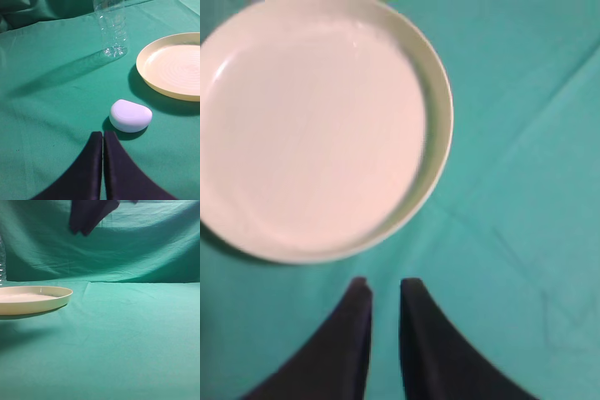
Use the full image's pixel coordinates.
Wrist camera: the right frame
Please estimate the fingertips' distance from the plate near <311, 128>. [cm] Digits only.

20.3

